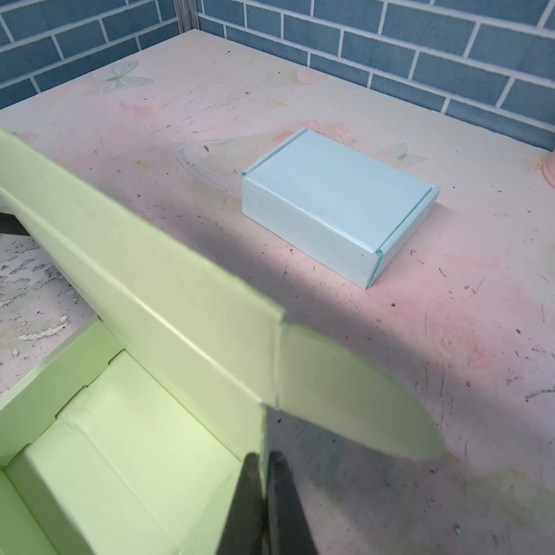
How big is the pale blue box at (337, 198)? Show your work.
Real size ~ 15.5 cm
Opposite edges: (267, 154), (405, 241)
Size in pixels = sqrt((405 - 267)**2 + (241 - 154)**2) = 163 px
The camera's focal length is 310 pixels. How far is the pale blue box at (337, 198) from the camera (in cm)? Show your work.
Depth = focal length * real size / size in pixels = 310 * 15.5 / 163 = 29.5 cm
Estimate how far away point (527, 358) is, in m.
0.238
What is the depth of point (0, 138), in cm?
10.2
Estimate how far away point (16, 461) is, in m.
0.208
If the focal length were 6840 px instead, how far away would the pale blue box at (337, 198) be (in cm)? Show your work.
Depth = focal length * real size / size in pixels = 6840 * 15.5 / 163 = 650.4 cm
